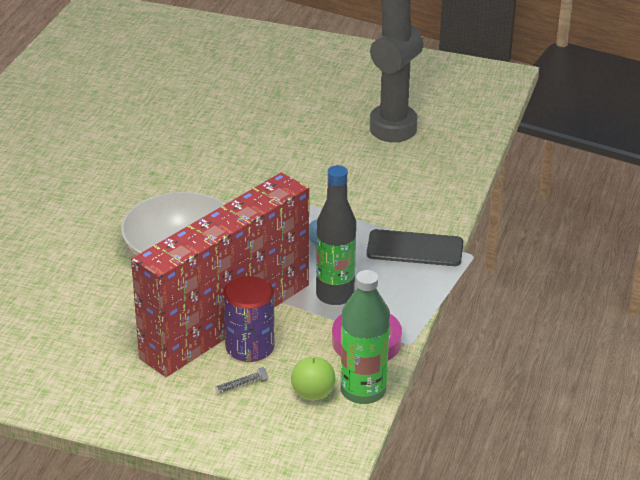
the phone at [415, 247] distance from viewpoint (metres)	2.5
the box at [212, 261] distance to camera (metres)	2.2
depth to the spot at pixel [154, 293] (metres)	2.2
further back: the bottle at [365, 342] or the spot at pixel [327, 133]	spot at pixel [327, 133]
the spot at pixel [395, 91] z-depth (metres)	2.7
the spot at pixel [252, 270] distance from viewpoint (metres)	2.3
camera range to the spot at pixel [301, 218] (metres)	2.3
